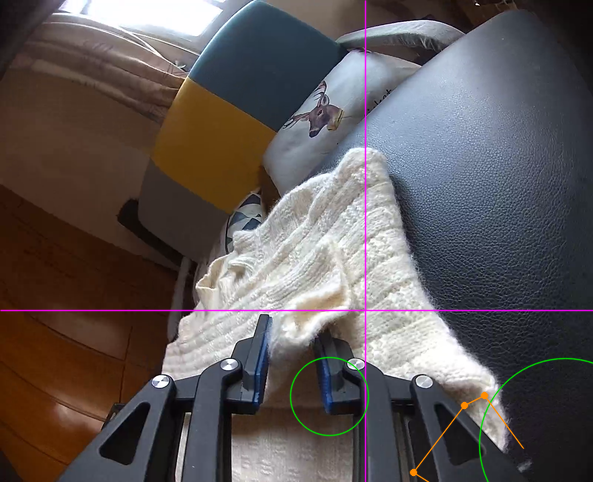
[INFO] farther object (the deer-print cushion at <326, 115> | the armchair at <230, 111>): the armchair
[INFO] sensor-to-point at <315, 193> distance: 18cm
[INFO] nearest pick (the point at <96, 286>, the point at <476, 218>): the point at <476, 218>
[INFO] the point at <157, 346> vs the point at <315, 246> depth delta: 99cm
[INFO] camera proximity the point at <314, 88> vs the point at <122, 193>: the point at <314, 88>
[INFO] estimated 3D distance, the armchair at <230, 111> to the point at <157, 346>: 131cm
